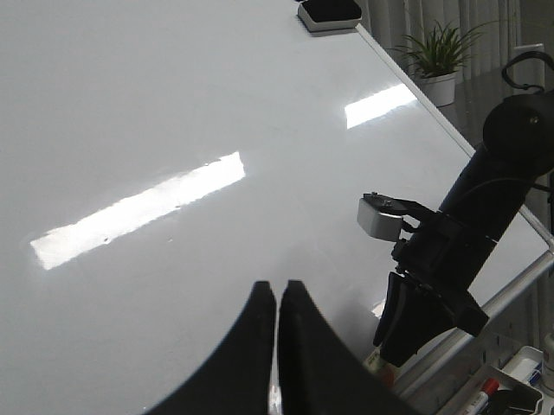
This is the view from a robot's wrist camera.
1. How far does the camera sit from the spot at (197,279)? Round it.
about 44 cm
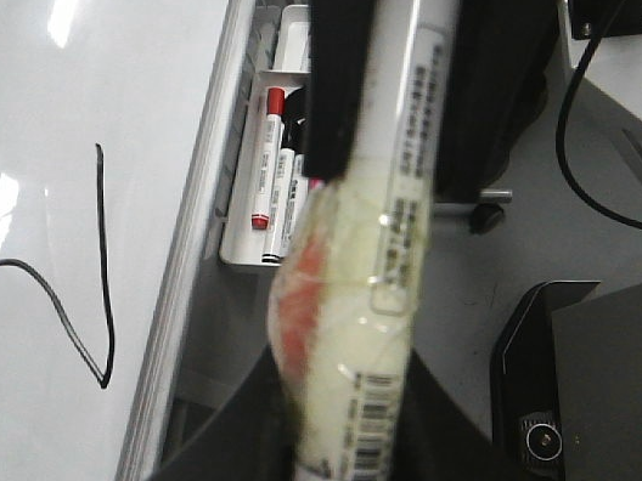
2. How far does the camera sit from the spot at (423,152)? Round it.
about 9 cm
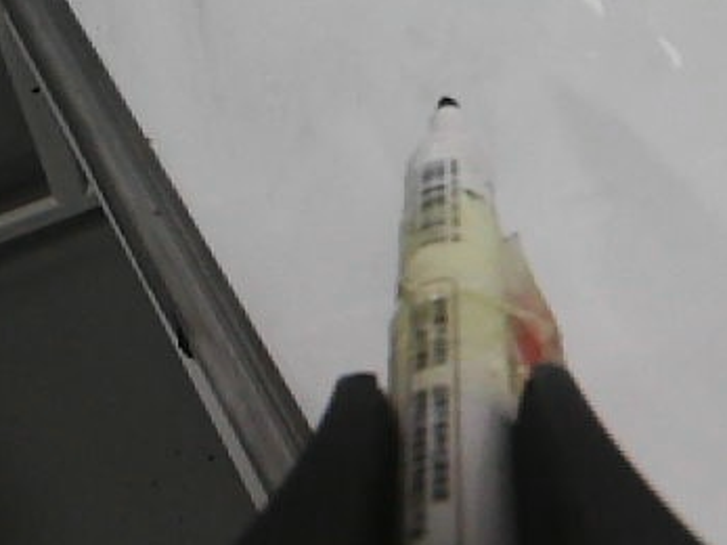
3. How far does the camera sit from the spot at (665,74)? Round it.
about 22 cm
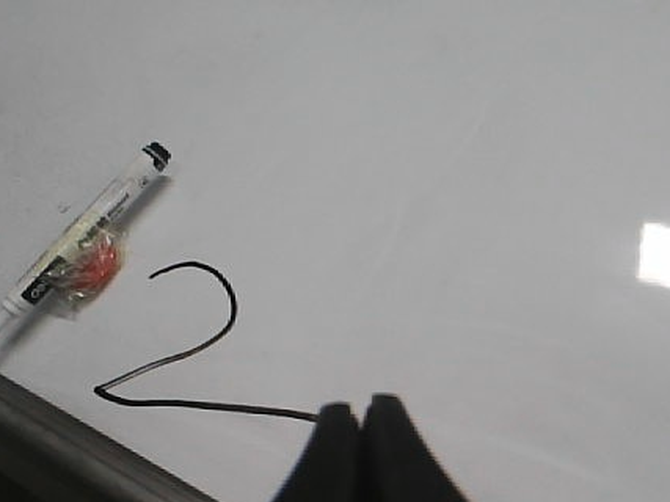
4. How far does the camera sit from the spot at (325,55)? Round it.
about 45 cm
